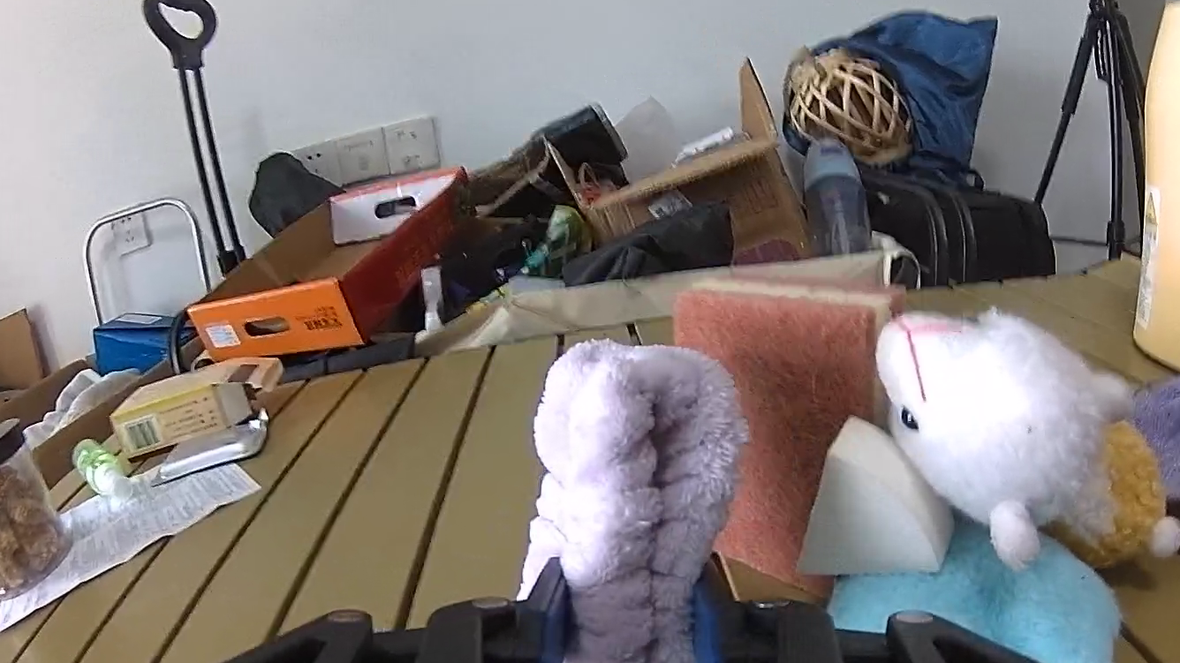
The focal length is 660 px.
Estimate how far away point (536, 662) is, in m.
0.10
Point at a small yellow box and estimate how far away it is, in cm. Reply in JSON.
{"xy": [185, 410], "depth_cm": 44.2}
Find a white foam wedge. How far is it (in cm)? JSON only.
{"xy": [874, 511], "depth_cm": 15.5}
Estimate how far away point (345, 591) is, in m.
0.26
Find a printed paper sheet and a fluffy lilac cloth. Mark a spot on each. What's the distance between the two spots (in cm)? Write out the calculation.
Printed paper sheet: at (132, 520), depth: about 33.7 cm
Fluffy lilac cloth: at (636, 493), depth: about 13.3 cm
Difference in the image plane: about 33.2 cm
Depth difference = 33.7 - 13.3 = 20.4 cm
Distance = sqrt(difference in the image plane^2 + depth difference^2) = sqrt(33.2^2 + 20.4^2) = 39.0 cm
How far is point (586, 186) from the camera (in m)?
0.83
